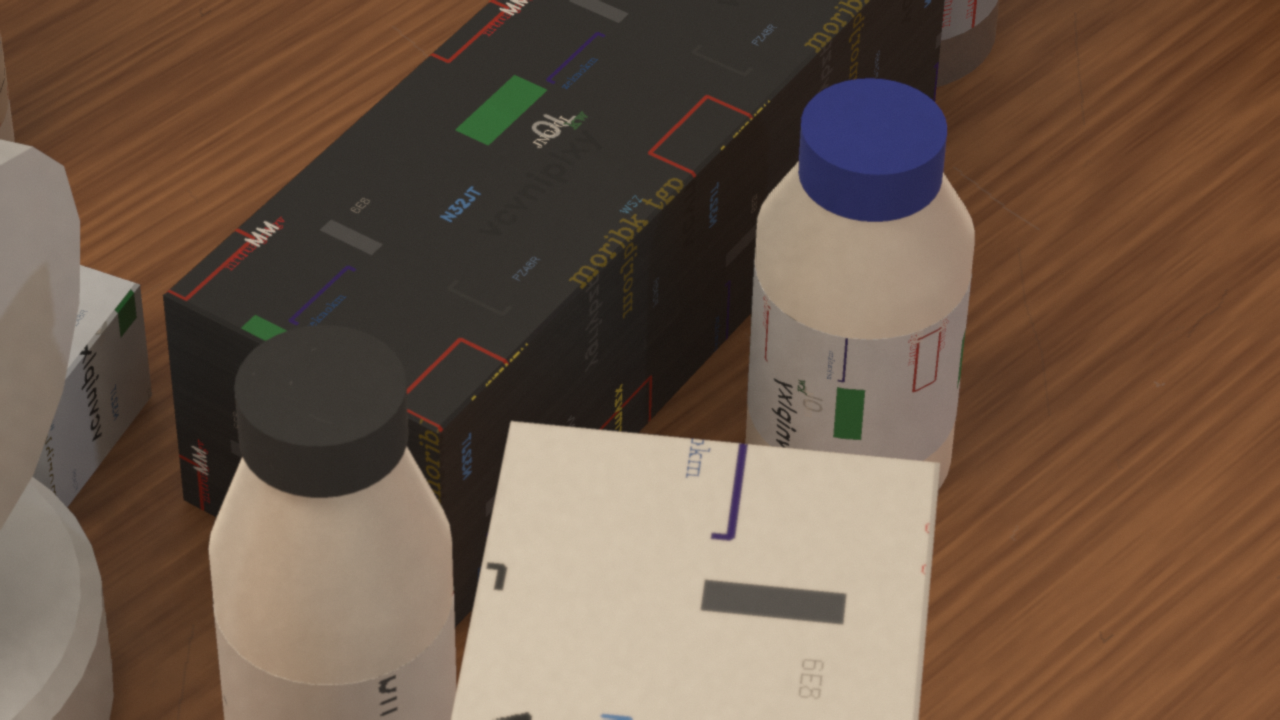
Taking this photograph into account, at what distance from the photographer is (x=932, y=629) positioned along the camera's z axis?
2.600 ft

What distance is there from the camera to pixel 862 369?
30.72 inches

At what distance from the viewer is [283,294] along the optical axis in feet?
2.53

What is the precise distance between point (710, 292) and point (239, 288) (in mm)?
117

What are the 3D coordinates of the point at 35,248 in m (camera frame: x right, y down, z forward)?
(-0.112, -0.021, 0.688)

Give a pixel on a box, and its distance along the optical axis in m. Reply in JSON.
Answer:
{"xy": [534, 225], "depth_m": 0.787}

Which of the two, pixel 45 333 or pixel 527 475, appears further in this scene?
pixel 45 333

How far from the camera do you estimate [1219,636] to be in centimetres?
79.3

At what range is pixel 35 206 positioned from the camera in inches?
26.91

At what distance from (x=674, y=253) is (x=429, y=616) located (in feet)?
0.51

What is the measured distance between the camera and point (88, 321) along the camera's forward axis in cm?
80.4

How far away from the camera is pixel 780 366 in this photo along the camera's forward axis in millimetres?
790

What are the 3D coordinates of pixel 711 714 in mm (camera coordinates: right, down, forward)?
(10, 50, 523)

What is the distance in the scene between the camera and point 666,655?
0.53 metres

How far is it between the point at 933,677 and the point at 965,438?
71mm

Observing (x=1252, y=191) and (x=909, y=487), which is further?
(x=1252, y=191)

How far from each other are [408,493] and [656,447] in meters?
0.11

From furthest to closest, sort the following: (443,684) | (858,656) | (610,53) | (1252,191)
1. (1252,191)
2. (610,53)
3. (443,684)
4. (858,656)
